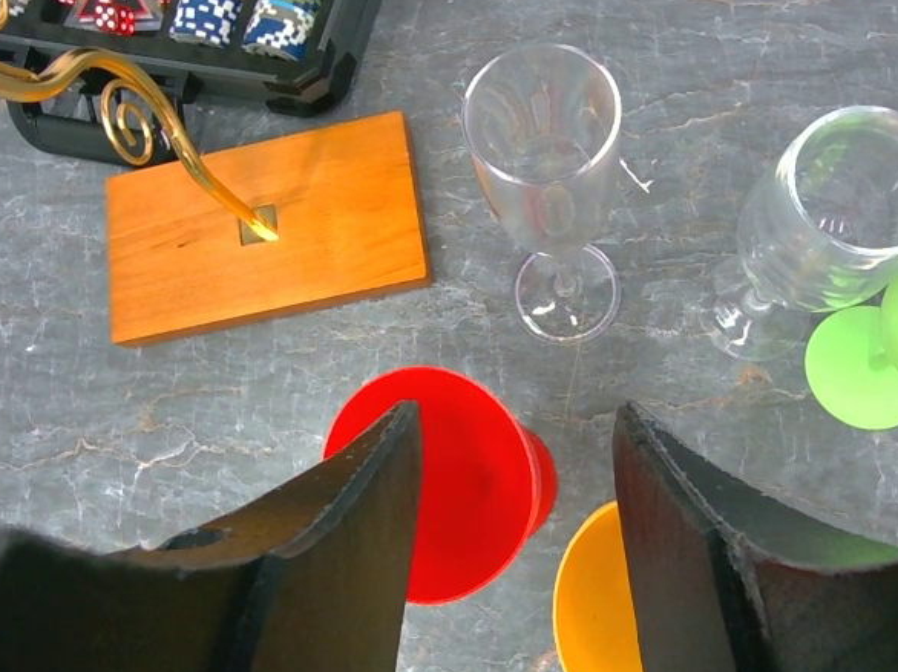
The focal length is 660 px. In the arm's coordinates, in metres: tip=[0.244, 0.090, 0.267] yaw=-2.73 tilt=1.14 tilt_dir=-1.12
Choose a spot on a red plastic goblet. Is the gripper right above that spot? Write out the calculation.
Red plastic goblet: at (483, 482)
Where the gripper would land: (564, 470)
Offset right in the image ≈ -0.024 m
Offset up in the image ≈ -0.012 m
Image right, in the arm's axes = (cos(yaw), sin(yaw)) = (cos(-2.73), sin(-2.73)) = (-0.916, -0.400)
Image up, in the arm's axes = (-sin(yaw), cos(yaw)) = (0.400, -0.916)
Move = offset right * image right + offset up * image up = -0.024 * (-0.916, -0.400) + (-0.012) * (0.400, -0.916) = (0.017, 0.021) m
New position = tip + move = (0.244, 0.090) + (0.017, 0.021) = (0.261, 0.111) m
Length of the move = sqrt(0.017^2 + 0.021^2) = 0.027 m
Lined up (within 0.02 m)? 0.027 >= 0.02, so no
